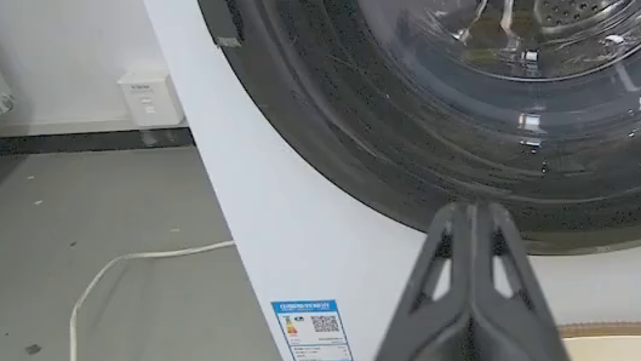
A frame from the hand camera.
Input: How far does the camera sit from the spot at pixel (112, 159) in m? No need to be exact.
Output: around 1.32 m
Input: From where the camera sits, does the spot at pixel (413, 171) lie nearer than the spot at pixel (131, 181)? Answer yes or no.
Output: yes
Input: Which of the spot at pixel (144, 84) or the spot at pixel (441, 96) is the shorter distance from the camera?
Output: the spot at pixel (441, 96)
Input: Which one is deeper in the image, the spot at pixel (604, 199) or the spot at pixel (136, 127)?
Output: the spot at pixel (136, 127)
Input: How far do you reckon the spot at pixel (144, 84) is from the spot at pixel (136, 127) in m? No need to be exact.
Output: around 0.13 m
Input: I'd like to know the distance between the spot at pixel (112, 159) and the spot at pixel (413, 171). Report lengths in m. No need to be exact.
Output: around 0.97 m
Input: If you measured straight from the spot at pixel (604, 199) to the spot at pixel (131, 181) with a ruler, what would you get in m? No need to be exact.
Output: around 0.97 m
